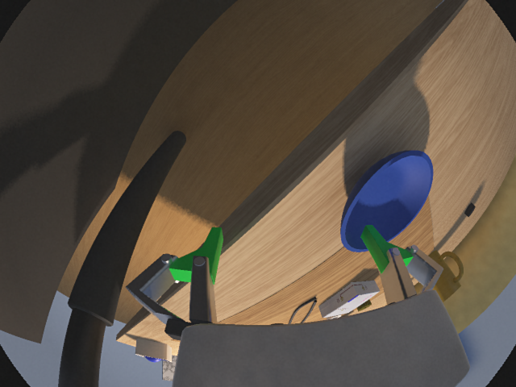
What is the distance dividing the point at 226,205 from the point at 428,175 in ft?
3.536

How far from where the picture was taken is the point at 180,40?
44.4 cm

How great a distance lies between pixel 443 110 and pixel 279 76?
32.04 inches

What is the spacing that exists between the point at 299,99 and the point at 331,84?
7.77 inches

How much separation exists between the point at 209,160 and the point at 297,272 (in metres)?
0.866

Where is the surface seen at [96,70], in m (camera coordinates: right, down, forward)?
(-0.300, -0.228, 0.195)

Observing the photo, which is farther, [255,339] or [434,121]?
[434,121]

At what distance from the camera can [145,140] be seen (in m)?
0.804

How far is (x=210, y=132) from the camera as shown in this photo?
2.788ft

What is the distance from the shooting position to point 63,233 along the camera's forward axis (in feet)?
1.168

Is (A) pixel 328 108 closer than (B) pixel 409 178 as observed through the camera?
No

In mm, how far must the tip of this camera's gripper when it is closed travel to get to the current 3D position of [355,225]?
50

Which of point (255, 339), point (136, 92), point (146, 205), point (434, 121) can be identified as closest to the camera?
point (255, 339)

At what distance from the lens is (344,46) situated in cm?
65.4

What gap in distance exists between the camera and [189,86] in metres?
0.701

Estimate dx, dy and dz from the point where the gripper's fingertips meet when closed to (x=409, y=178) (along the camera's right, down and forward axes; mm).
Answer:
(83, -32, 4)

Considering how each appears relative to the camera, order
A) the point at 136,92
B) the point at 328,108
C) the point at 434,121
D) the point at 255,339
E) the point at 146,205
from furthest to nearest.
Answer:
the point at 328,108, the point at 136,92, the point at 146,205, the point at 434,121, the point at 255,339

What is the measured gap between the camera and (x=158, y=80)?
564mm

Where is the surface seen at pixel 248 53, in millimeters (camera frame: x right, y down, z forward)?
(-41, -615, 657)

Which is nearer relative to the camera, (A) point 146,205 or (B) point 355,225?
(B) point 355,225

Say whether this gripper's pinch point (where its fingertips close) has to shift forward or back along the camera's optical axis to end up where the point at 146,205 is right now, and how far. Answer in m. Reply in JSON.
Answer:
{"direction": "forward", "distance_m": 0.311}

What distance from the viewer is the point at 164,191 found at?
0.991 metres

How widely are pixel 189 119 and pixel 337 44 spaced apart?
2.712 ft

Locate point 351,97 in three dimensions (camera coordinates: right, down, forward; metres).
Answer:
(0.057, -0.058, 0.092)

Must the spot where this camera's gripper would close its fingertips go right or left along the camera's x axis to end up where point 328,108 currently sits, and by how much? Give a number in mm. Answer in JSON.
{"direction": "right", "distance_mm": 346}

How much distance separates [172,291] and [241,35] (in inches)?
35.57

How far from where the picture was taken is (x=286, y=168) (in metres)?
0.110
